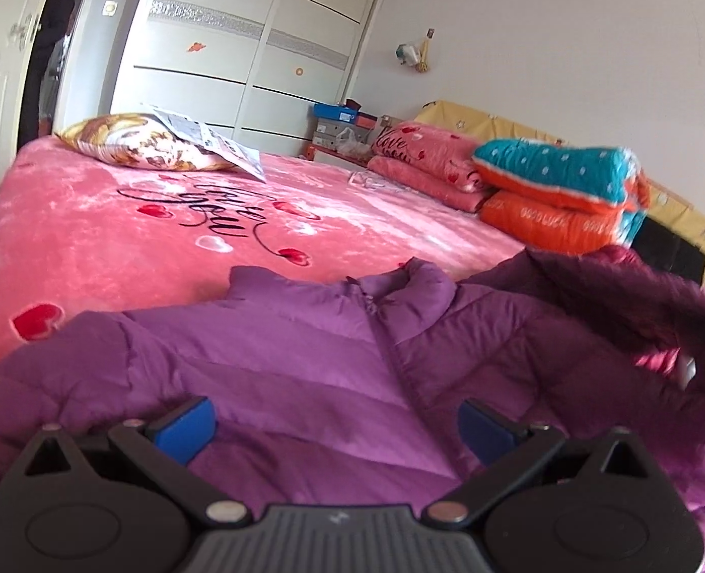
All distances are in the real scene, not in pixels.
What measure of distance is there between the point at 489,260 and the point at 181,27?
1965 millimetres

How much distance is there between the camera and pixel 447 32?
1.89 m

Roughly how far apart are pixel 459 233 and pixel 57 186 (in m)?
0.93

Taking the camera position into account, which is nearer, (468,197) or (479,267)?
(479,267)

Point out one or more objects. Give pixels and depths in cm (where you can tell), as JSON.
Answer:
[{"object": "pink bed", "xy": [104, 228], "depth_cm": 35.0}, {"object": "purple puffer jacket", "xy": [300, 359]}, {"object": "white wardrobe", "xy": [250, 46], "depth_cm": 186.2}]

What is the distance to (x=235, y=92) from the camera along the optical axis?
1.97 m

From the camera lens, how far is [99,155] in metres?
0.59

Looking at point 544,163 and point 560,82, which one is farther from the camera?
point 560,82

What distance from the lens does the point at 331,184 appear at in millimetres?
1057

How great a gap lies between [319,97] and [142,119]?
2044 mm

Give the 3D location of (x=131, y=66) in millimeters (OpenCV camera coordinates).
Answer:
(-1135, -1188, 1480)

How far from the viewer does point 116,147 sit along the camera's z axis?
1.822ft

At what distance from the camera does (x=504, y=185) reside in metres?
1.30

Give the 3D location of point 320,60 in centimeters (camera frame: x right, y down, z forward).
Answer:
(-20.0, -154.3, 222.1)

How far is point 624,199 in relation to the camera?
97.8 cm

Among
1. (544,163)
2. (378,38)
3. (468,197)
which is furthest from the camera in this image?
(378,38)

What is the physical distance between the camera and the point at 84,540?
0.135ft

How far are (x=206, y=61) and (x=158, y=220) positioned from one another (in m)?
1.89
